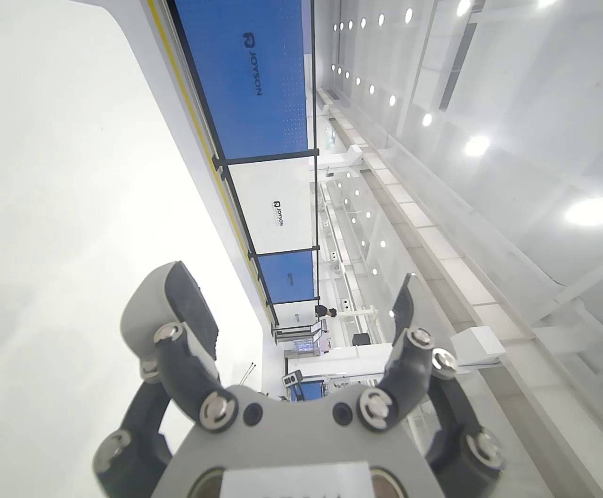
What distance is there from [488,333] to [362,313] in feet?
9.503

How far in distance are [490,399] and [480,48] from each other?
6232 millimetres

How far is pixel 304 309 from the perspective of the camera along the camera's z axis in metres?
3.826

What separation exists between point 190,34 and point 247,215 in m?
1.502

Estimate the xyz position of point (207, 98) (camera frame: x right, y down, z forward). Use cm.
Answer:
(-77.9, -141.7, 182.6)

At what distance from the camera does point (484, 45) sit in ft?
12.282

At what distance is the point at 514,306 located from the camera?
3.324 meters

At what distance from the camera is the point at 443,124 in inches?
185.61

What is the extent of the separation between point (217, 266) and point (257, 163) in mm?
1861

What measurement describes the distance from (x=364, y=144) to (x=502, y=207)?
4711 mm

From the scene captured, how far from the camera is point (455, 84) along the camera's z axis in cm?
441.2

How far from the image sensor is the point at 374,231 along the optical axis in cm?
618.7

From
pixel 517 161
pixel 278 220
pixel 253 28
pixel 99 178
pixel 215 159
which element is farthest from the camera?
pixel 517 161

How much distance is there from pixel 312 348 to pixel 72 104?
16.433 feet

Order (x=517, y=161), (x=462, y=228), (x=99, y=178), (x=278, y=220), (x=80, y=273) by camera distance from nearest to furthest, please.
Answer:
(x=80, y=273)
(x=99, y=178)
(x=278, y=220)
(x=517, y=161)
(x=462, y=228)

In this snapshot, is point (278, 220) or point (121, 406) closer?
point (121, 406)

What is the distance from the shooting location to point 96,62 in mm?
221

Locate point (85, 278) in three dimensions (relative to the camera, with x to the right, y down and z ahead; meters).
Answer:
(-0.203, 0.015, 0.200)

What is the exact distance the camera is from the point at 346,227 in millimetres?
7449

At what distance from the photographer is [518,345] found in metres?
3.037

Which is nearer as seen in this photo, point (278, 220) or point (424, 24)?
point (278, 220)

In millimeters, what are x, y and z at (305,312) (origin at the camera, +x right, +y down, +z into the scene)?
(171, 925, 3910)

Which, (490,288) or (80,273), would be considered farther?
(490,288)
